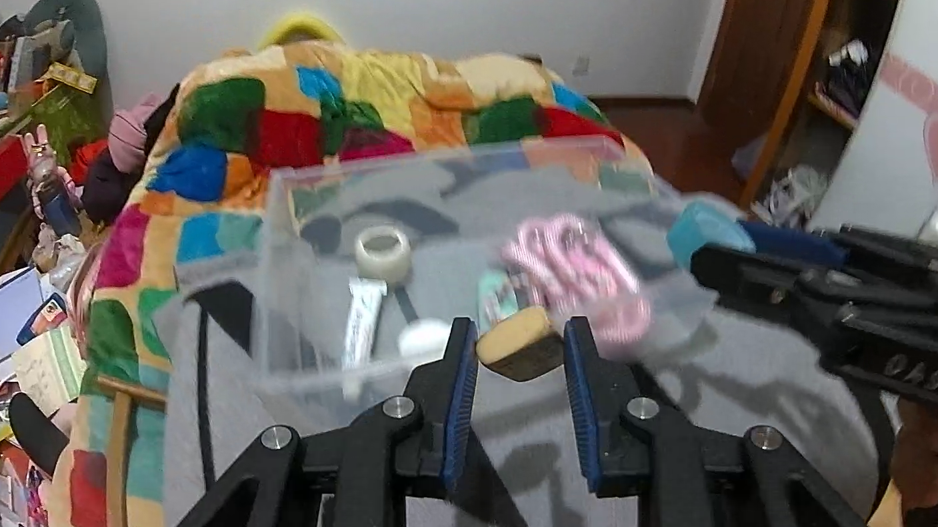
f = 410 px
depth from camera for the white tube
227 mm from the camera.
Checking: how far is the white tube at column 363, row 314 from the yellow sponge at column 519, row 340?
Best guess: 146 mm.
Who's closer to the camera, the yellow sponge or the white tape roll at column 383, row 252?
That would be the yellow sponge.
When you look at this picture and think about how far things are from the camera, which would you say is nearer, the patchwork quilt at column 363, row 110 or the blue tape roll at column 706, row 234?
The blue tape roll.
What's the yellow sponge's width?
roughly 23 mm
